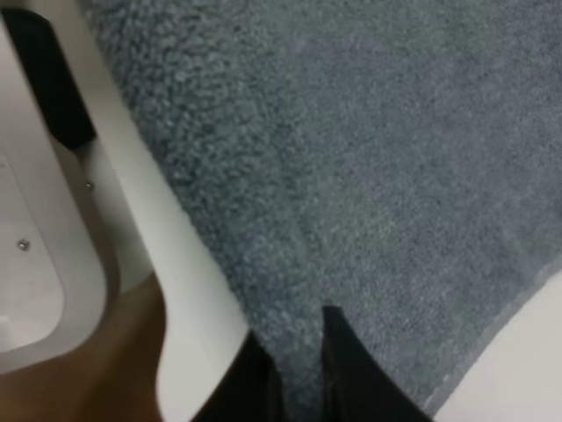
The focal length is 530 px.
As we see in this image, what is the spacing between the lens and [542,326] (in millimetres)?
252

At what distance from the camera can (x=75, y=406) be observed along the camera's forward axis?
0.083 m

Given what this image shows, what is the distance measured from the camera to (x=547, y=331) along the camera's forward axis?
0.830 ft

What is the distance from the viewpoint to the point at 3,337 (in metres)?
0.369

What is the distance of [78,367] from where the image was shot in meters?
0.093
